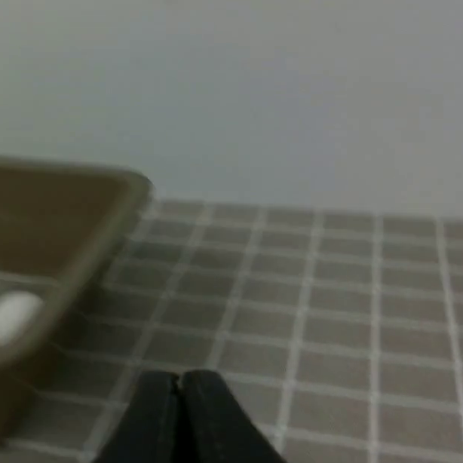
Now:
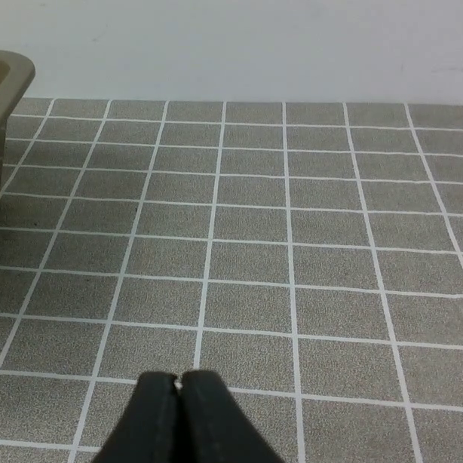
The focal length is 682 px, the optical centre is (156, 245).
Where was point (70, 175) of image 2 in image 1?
[168, 272]
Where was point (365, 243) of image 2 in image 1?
[456, 366]
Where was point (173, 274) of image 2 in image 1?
[261, 380]
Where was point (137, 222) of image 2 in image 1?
[228, 323]
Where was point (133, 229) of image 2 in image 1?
[224, 331]
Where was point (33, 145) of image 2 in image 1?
[134, 240]
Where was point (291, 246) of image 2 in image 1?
[379, 361]
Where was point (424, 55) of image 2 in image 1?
out of view
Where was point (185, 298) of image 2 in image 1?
[270, 405]
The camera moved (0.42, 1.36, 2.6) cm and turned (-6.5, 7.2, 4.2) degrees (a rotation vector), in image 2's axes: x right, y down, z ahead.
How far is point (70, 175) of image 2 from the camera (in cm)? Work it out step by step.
Same point in image 1: (168, 272)
Lens distortion: small
Without the rotation = (168, 272) rotated by (6.5, -7.2, -4.2) degrees = (81, 197)
Disparity in y = 197 − 175 = 22 px
Pixels from centre = 197 − 245 = -48 px
Depth = (focal length × move down − pixels from centre × move ahead) ÷ disparity = (682 × 1.36 − (-48) × 2.6) ÷ 22 = (927.52 − (-124.8)) ÷ 22 = 1052.32 ÷ 22 = 47.8 cm
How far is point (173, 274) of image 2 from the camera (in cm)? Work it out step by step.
Same point in image 1: (261, 380)
Lens distortion: small
Without the rotation = (261, 380) rotated by (6.5, -7.2, -4.2) degrees = (180, 295)
Disparity in y = 295 − 274 = 21 px
Pixels from centre = 295 − 245 = 50 px
Depth = (focal length × move down − pixels from centre × move ahead) ÷ disparity = (682 × 1.36 − 50 × 2.6) ÷ 21 = (927.52 − 130) ÷ 21 = 797.52 ÷ 21 = 38.0 cm
